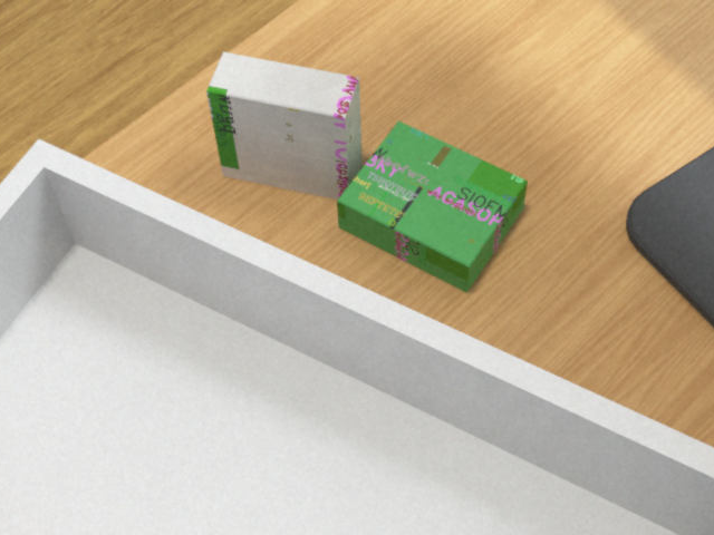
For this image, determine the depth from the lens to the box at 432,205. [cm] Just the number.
66.2
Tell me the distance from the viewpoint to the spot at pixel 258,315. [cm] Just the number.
63.4
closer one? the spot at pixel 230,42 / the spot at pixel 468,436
spot at pixel 468,436
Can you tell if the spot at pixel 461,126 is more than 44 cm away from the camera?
Yes.
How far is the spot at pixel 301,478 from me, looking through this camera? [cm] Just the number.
60.6
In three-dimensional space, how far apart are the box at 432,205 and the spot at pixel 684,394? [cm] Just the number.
16.5
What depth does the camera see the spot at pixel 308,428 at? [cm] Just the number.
62.0
